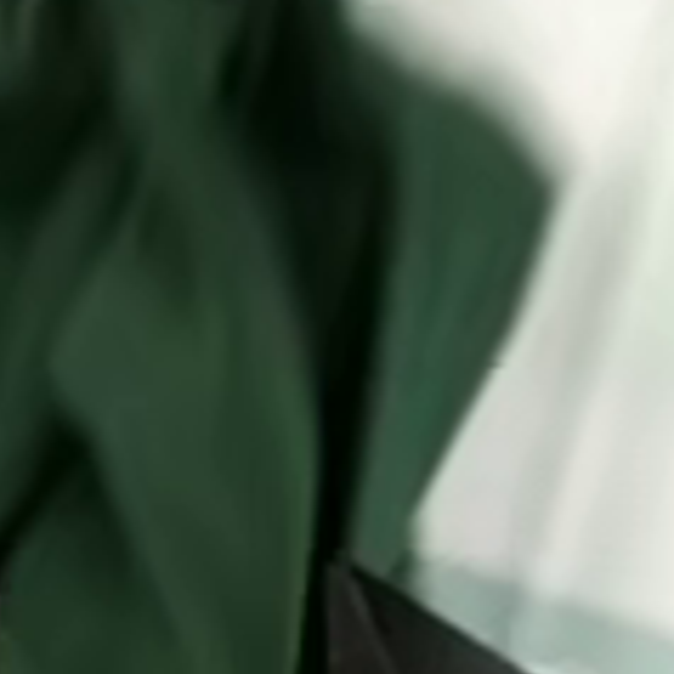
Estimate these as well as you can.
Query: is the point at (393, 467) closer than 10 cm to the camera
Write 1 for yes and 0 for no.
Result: 0
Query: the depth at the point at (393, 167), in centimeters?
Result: 25.3 cm.
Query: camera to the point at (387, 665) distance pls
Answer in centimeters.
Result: 16.5 cm.
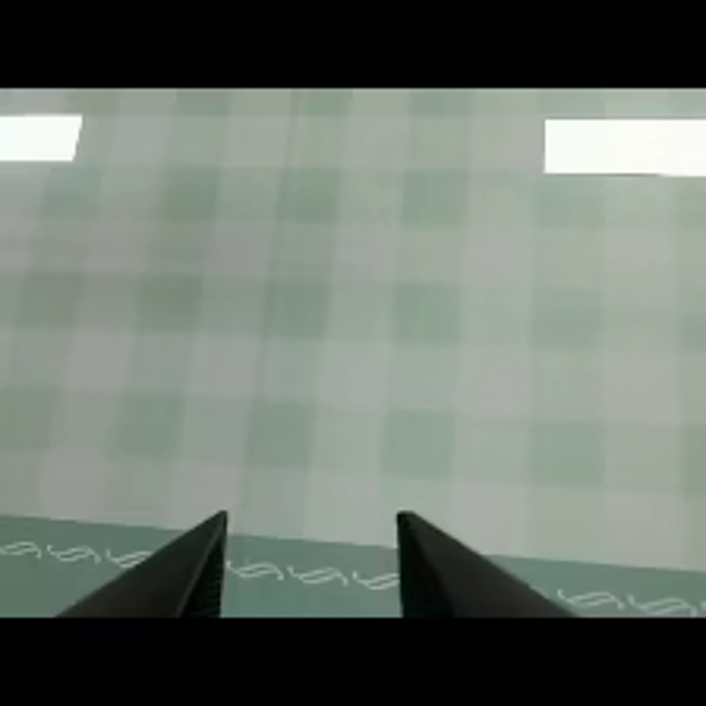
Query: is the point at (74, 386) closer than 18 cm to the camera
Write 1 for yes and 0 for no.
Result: 0
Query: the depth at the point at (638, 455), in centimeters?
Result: 38.7 cm.
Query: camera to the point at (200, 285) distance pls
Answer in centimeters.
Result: 45.0 cm.
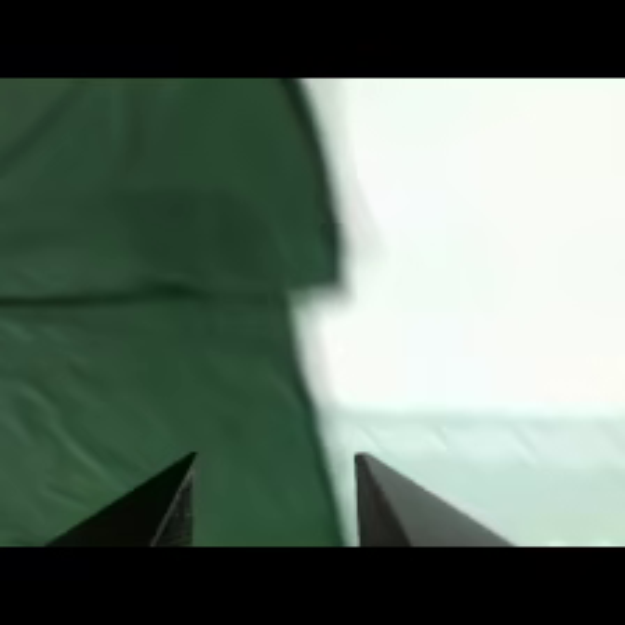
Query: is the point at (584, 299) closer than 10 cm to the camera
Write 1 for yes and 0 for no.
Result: 0
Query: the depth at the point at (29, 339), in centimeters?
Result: 41.1 cm.
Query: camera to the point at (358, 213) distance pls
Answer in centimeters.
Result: 27.0 cm.
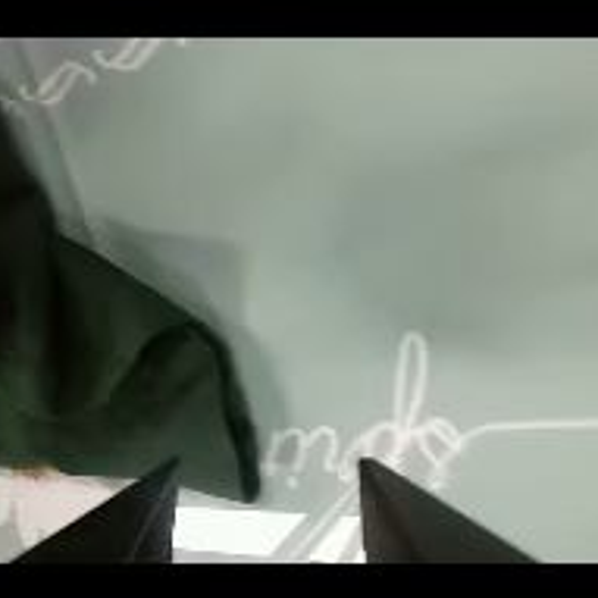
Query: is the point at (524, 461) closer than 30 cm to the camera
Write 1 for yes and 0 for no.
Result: 1
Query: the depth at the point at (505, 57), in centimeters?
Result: 16.7 cm.
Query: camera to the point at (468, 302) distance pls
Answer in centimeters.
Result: 19.0 cm.
